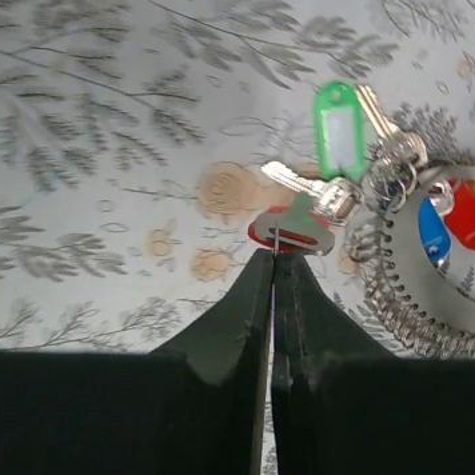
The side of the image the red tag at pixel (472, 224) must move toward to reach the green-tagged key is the left.
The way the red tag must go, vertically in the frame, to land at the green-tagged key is up.
